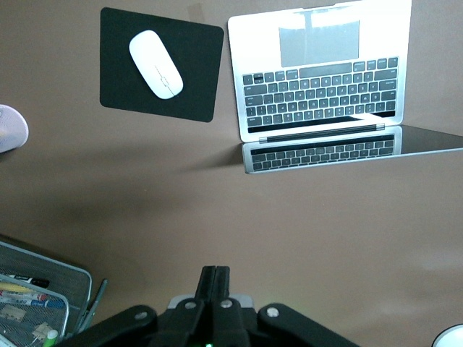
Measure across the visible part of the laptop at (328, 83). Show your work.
True span: about 30.2 cm
Edges: (236, 95), (405, 74)
Apparent span = sqrt((405 - 236)^2 + (95 - 74)^2) = 170 px
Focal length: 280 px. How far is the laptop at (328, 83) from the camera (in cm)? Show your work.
Depth = focal length * true span / apparent span = 280 * 30.2 / 170 = 49.7 cm
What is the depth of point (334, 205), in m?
0.575
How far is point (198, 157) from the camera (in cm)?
53.9
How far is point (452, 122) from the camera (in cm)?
52.4
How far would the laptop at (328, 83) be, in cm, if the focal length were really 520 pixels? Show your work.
Depth = focal length * true span / apparent span = 520 * 30.2 / 170 = 92.4 cm
